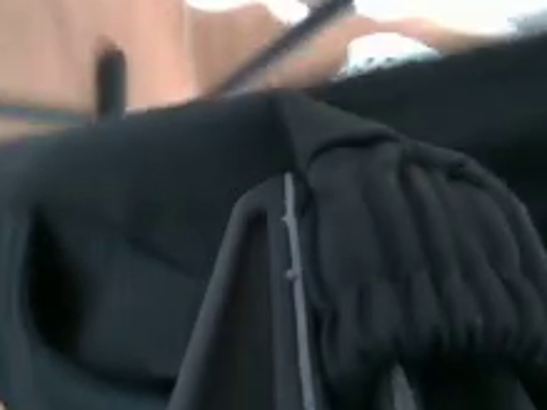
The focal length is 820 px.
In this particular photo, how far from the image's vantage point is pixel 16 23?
122.2 cm

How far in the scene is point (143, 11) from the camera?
4.423ft

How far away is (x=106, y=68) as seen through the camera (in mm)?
1260

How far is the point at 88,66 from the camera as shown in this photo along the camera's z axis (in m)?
1.268

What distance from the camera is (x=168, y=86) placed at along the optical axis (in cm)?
134.2

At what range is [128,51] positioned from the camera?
131.4cm
